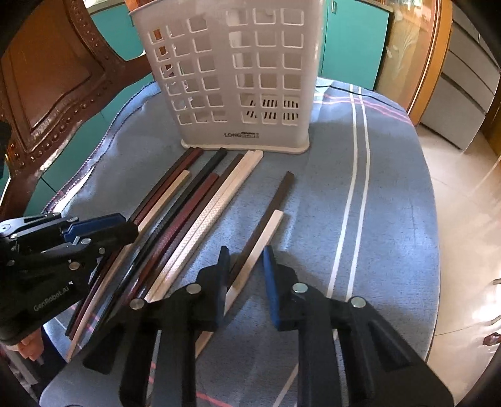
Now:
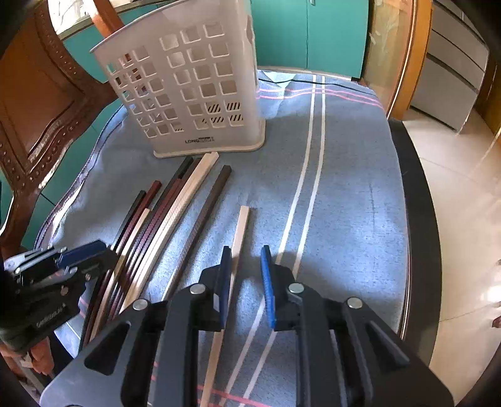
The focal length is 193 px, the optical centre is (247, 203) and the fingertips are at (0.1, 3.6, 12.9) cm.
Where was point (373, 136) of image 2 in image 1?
[409, 153]
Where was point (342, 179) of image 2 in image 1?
[386, 194]
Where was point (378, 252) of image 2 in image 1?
[418, 266]
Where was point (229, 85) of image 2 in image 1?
[292, 81]
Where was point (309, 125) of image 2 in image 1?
[353, 135]
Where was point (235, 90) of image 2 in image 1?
[298, 86]
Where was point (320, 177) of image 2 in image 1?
[367, 190]
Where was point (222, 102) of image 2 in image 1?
[281, 97]
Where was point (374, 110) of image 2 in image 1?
[407, 127]
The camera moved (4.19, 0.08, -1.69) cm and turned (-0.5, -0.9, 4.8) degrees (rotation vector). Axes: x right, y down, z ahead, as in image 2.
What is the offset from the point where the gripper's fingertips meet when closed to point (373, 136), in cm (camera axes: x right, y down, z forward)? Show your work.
Same point in image 1: (409, 153)
Lens distortion: too large to triangulate
Depth ≈ 16.4 cm
Right of the camera ≈ 13.4 cm
Down from the camera ≈ -7.1 cm
From the fingertips = (right, down, depth) - fingertips = (13.4, -7.1, 16.4) - (0.1, 3.6, 12.9) = (13.3, -10.7, 3.5) cm
Between the fingers? no
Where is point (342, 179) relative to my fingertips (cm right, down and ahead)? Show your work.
Same point in image 1: (386, 194)
Lens distortion: too large to triangulate
Depth ≈ 15.1 cm
Right of the camera ≈ 8.2 cm
Down from the camera ≈ -2.0 cm
From the fingertips = (right, down, depth) - fingertips = (8.2, -2.0, 15.1) - (0.1, 3.6, 12.9) = (8.1, -5.6, 2.2) cm
Between the fingers? no
